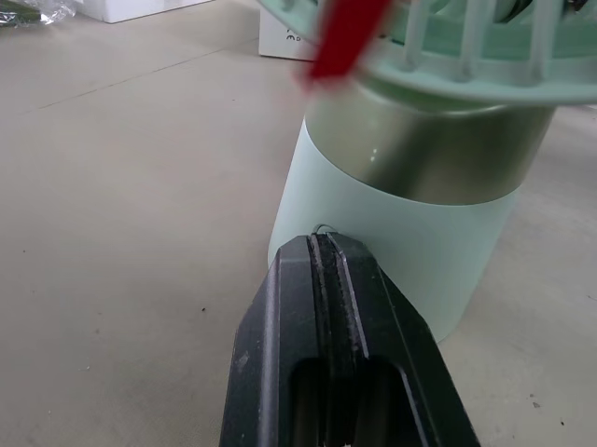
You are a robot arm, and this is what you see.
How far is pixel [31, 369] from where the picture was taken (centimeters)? Approximately 10.4cm.
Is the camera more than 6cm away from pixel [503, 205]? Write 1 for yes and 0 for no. 1
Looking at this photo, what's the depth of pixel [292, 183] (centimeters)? Approximately 12.1cm.
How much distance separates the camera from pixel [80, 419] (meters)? Roughly 0.096m.
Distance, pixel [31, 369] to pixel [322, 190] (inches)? Roughly 3.9in in a straight line.
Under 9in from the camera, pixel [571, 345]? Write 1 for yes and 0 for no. 1
